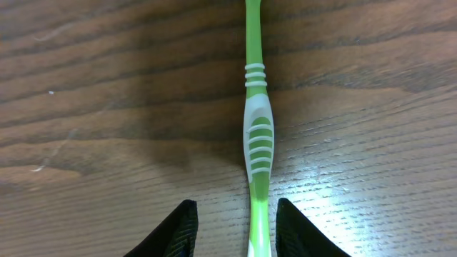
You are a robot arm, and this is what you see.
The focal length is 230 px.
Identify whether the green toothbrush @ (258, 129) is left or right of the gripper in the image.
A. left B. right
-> B.
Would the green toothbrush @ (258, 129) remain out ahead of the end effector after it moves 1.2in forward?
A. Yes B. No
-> B.
